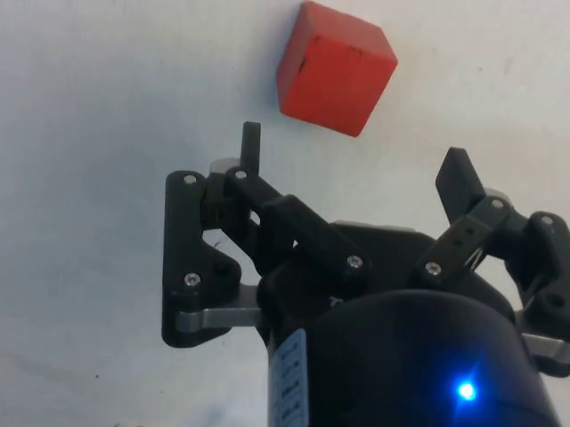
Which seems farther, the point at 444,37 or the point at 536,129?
the point at 536,129

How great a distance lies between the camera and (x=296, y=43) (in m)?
0.305

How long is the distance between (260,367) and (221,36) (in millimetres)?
331

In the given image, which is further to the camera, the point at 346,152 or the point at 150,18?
the point at 346,152

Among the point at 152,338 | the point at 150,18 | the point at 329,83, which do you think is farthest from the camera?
the point at 152,338

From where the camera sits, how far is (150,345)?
507 millimetres

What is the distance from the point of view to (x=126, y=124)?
358mm

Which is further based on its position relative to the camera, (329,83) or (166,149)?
(166,149)

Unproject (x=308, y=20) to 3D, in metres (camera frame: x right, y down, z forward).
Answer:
(0.012, -0.108, 0.290)

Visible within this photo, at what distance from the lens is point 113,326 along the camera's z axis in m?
0.487

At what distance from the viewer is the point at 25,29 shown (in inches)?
12.47

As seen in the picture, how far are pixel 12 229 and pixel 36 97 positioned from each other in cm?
11.8

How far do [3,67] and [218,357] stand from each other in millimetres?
314

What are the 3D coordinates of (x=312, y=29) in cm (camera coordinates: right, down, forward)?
(1.3, -9.9, 27.9)

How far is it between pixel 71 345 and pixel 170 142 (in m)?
0.245

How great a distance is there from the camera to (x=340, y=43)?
0.912 ft

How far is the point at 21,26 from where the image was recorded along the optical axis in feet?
1.034

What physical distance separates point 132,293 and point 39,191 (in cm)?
11.7

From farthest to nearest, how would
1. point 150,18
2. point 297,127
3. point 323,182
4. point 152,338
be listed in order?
point 152,338 > point 323,182 > point 297,127 > point 150,18

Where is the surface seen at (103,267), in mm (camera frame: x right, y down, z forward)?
(-148, 36, 441)

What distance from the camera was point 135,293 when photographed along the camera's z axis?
0.461 metres

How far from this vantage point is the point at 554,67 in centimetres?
34.7
